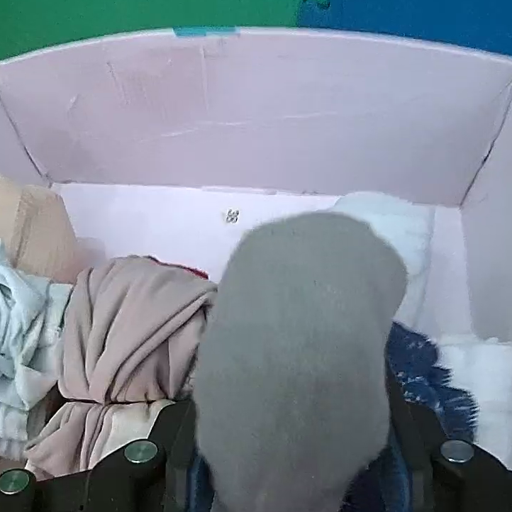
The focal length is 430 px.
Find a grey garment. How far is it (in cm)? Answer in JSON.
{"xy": [291, 401], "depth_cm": 8.5}
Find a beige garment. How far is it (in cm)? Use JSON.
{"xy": [137, 314], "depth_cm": 12.2}
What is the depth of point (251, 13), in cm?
33.6
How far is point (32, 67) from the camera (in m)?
0.190
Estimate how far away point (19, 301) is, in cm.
13.1
